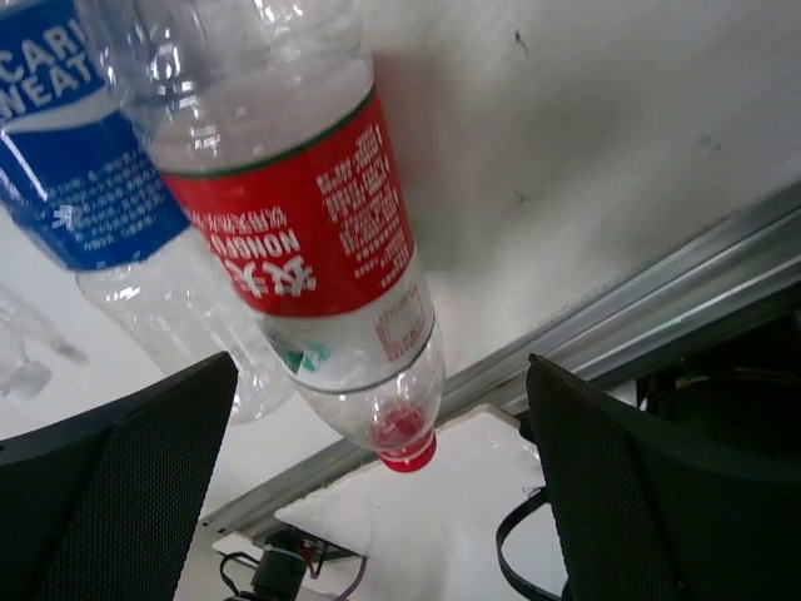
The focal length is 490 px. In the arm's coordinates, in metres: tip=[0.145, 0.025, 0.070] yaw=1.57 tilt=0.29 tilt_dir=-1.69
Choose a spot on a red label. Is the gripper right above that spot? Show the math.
Red label: pixel (307, 228)
Going straight down, the gripper lands at: (391, 333)
Gap right in the image ≈ -0.020 m
Gap up in the image ≈ 0.043 m
Image right, in the arm's axes = (cos(yaw), sin(yaw)) = (cos(1.57), sin(1.57)) = (0.001, 1.000)
Image up, in the arm's axes = (-sin(yaw), cos(yaw)) = (-1.000, 0.001)
Move = gap right * image right + gap up * image up = -0.020 * (0.001, 1.000) + 0.043 * (-1.000, 0.001) = (-0.043, -0.020) m
New position = tip + move = (0.145, 0.025) + (-0.043, -0.020) = (0.102, 0.005) m
Distance to move = sqrt((-0.043)^2 + (-0.020)^2) = 0.047 m
Lined up (within 0.02 m)? 0.047 >= 0.02, so no
